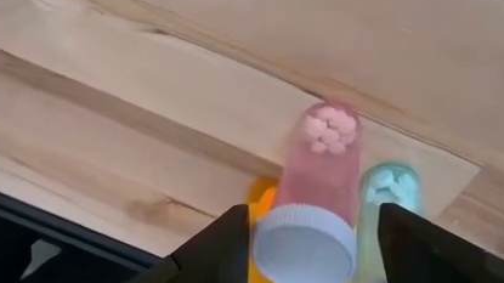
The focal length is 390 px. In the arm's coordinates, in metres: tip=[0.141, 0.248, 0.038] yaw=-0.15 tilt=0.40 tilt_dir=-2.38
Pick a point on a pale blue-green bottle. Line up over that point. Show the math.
Pale blue-green bottle: pixel (388, 193)
Going straight down, the gripper lands at: (321, 218)
Offset right in the picture ~ 0.020 m
Offset up in the picture ~ -0.023 m, ignoring height (the point only appears above the landing spot because of the viewpoint)
Picture right, in the arm's axes = (cos(yaw), sin(yaw)) = (cos(-0.15), sin(-0.15)) = (0.989, -0.149)
Picture up, in the arm's axes = (-sin(yaw), cos(yaw)) = (0.149, 0.989)
Move = offset right * picture right + offset up * picture up = 0.020 * (0.989, -0.149) + (-0.023) * (0.149, 0.989) = (0.016, -0.026) m
Goal = tip + move = (0.141, 0.248) + (0.016, -0.026) = (0.157, 0.222) m
Distance to move = sqrt(0.016**2 + (-0.026)**2) = 0.031 m
Lined up before moving (within 0.02 m)? 0.031 >= 0.02, so no
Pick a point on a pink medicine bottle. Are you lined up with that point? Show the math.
Pink medicine bottle: pixel (315, 193)
Going straight down, the gripper lands at: (321, 218)
Offset right in the picture ~ -0.003 m
Offset up in the picture ~ 0.001 m
Picture right, in the arm's axes = (cos(yaw), sin(yaw)) = (cos(-0.15), sin(-0.15)) = (0.989, -0.149)
Picture up, in the arm's axes = (-sin(yaw), cos(yaw)) = (0.149, 0.989)
Move = offset right * picture right + offset up * picture up = -0.003 * (0.989, -0.149) + 0.001 * (0.149, 0.989) = (-0.003, 0.001) m
Goal = tip + move = (0.141, 0.248) + (-0.003, 0.001) = (0.138, 0.249) m
Distance to move = sqrt((-0.003)**2 + 0.001**2) = 0.003 m
Lined up (within 0.02 m)? 0.003 < 0.02, so yes
